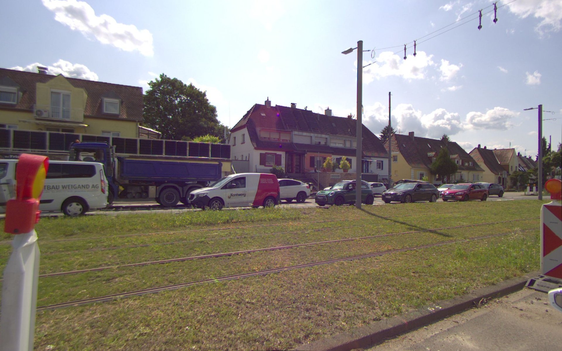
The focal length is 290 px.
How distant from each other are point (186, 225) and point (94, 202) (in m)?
4.30

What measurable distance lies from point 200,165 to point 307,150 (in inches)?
859

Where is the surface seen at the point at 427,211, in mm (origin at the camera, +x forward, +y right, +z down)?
(14205, 7122, 1584)

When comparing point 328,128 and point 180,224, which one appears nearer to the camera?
point 180,224

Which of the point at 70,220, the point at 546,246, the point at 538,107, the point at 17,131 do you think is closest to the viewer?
the point at 546,246

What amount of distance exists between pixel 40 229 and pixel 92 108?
2107 centimetres

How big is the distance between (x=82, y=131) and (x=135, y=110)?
14.9ft

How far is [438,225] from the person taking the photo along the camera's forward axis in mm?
9878

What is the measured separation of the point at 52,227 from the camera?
786cm

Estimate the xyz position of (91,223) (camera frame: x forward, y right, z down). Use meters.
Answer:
(8.46, -5.64, 1.28)

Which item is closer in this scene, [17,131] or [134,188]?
[134,188]

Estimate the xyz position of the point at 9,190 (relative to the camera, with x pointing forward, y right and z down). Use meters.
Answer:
(9.31, -8.83, 0.40)

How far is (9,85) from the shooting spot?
22506mm

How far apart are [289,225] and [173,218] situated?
153 inches

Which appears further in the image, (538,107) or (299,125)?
(299,125)

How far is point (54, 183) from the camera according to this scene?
32.5 feet

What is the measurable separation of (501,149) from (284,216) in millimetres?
79476

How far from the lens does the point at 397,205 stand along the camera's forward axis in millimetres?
15912

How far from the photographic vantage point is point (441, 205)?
16.9 metres

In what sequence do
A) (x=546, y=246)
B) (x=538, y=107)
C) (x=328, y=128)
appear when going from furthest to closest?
(x=328, y=128)
(x=538, y=107)
(x=546, y=246)

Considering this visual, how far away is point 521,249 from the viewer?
580 centimetres

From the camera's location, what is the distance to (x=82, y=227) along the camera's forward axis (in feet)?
26.6

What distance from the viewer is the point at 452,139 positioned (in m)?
62.2
